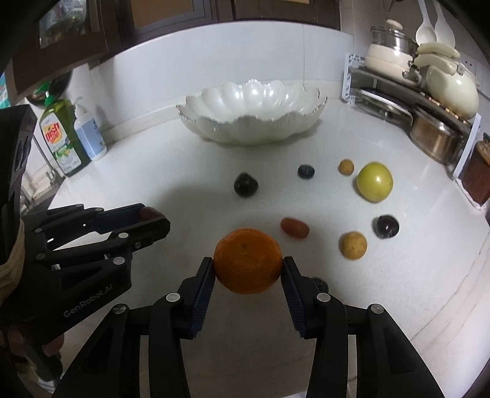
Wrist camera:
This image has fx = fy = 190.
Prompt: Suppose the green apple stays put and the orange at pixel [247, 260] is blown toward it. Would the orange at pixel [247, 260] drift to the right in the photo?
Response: Yes.

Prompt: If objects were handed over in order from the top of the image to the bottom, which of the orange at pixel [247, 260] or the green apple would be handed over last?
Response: The orange.

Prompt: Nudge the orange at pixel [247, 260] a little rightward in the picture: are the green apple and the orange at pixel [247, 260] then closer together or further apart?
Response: Closer together.

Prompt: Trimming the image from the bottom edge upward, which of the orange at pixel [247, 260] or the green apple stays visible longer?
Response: The green apple.

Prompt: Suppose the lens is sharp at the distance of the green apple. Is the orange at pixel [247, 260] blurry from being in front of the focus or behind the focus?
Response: In front of the focus.

